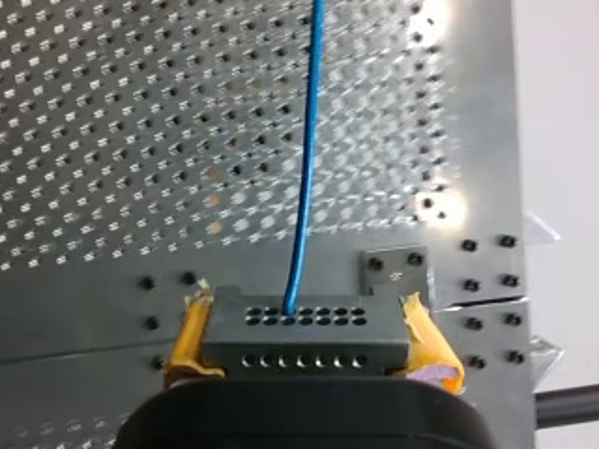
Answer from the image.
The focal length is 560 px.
Q: Work out how far the surface at (113, 332) is from the camera's viewpoint.
A: That's 16 inches.
Q: I'd like the distance from the camera to the surface at (564, 143).
A: About 18 inches from the camera.
Q: What's the depth of the surface at (32, 40) in this frame?
A: 16 inches, roughly.
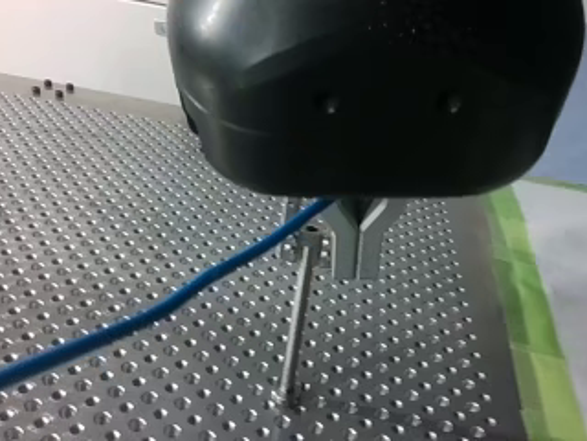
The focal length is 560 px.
Q: Work out how far the surface at (316, 127) is from the camera's viewpoint.
A: That's 3 inches.
Q: I'd like the distance from the camera to the surface at (151, 136).
A: About 26 inches from the camera.
Q: What's the depth of the surface at (70, 52) in this frame?
A: 47 inches, roughly.
